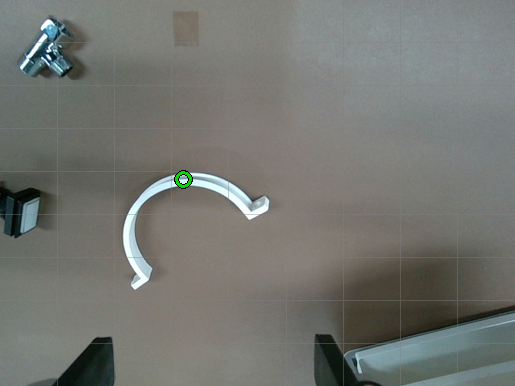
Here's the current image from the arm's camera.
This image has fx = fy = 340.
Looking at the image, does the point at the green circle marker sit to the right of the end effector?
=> no
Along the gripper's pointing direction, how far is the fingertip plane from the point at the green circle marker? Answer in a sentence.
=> Measured along the approach axis, the fingertips are short of the point at the green circle marker by 209 mm.
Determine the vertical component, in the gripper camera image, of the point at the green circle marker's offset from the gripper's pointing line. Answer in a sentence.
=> In the wrist camera image, the vertical offset of the point at the green circle marker from the gripper's pointing line is 81 mm up.
